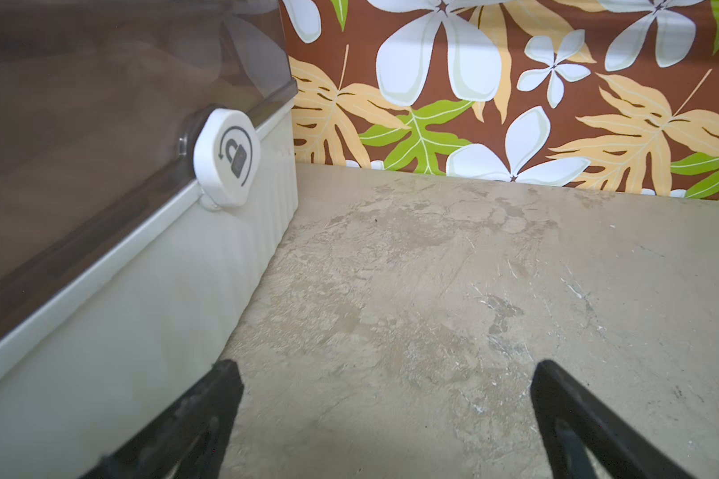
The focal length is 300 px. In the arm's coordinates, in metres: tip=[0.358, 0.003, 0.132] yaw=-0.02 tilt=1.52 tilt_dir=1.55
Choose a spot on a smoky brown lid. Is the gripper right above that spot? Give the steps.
Smoky brown lid: at (95, 190)
Going straight down, the gripper lands: below the image
Offset right in the image ≈ -0.117 m
Offset up in the image ≈ 0.048 m
Image right, in the arm's axes = (cos(yaw), sin(yaw)) = (cos(-0.02), sin(-0.02)) = (1.000, -0.020)
Image up, in the arm's axes = (-sin(yaw), cos(yaw)) = (0.020, 1.000)
Move = offset right × image right + offset up × image up = -0.117 × (1.000, -0.020) + 0.048 × (0.020, 1.000) = (-0.116, 0.050) m
Goal = tip + move = (0.358, 0.003) + (-0.116, 0.050) = (0.242, 0.053) m
Distance to move = √((-0.116)² + 0.050²) = 0.126 m
Lined up (within 0.02 m)? 0.126 ≥ 0.02, so no
